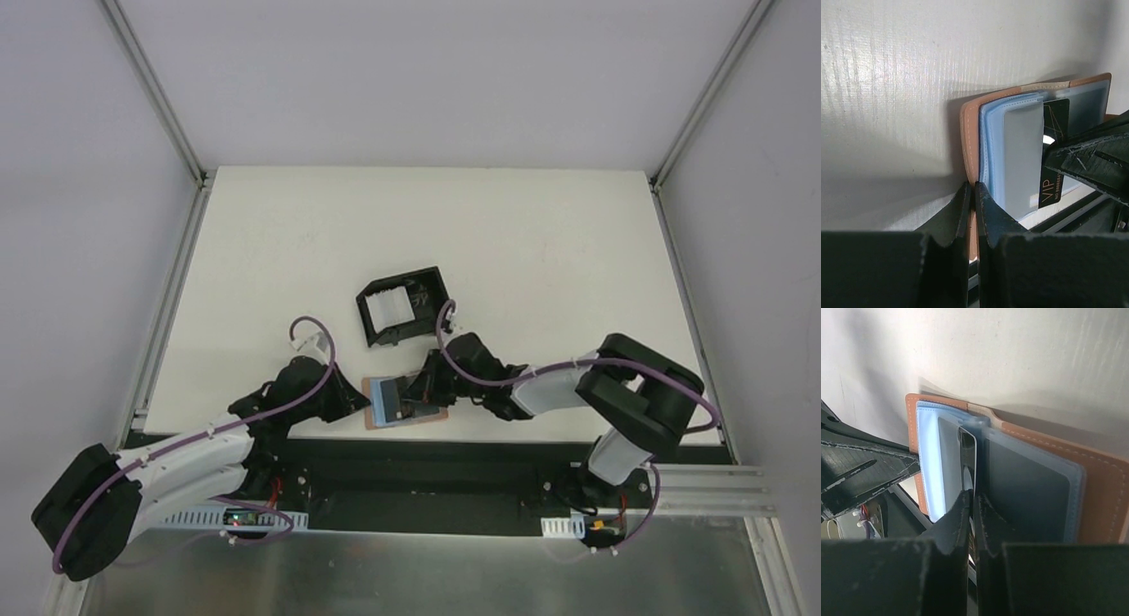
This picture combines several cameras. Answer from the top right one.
From the camera's viewpoint, the closer of point (1110, 30) and the white table at (866, 96) is the white table at (866, 96).
From the camera's viewpoint, the closer of the grey rectangle at (1022, 154) and the black card at (1051, 189) is the grey rectangle.
From the camera's viewpoint, the closer of the card holder at (969, 128) and point (871, 136) is point (871, 136).
